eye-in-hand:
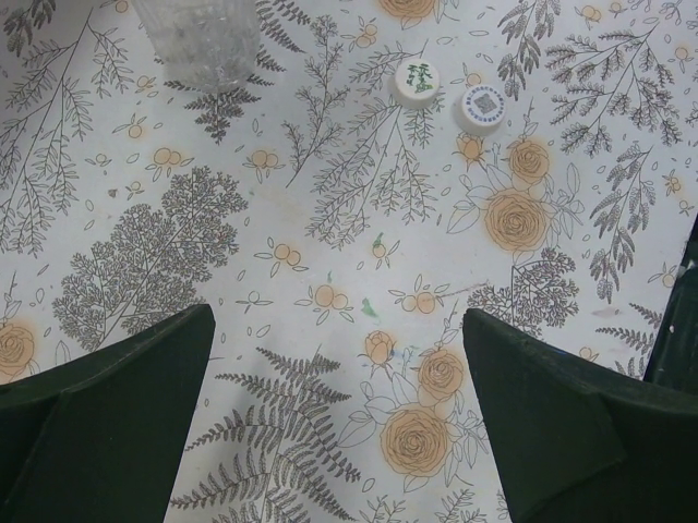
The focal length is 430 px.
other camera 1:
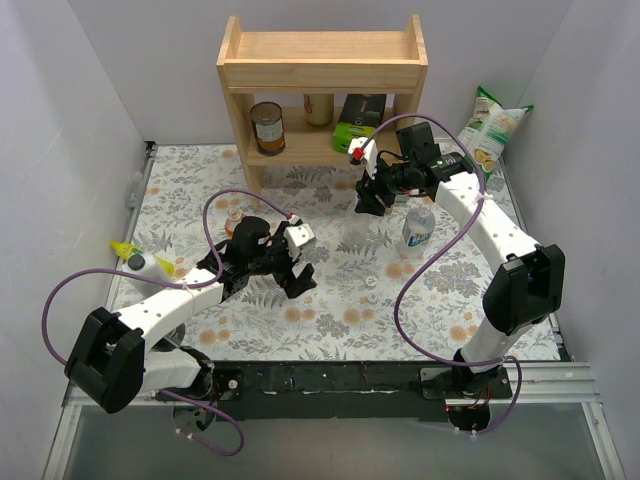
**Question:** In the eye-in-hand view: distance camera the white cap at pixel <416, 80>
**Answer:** 26.6 centimeters

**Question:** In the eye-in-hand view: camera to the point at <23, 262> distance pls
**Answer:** 25.0 centimeters

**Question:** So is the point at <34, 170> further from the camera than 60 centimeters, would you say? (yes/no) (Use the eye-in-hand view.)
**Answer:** no

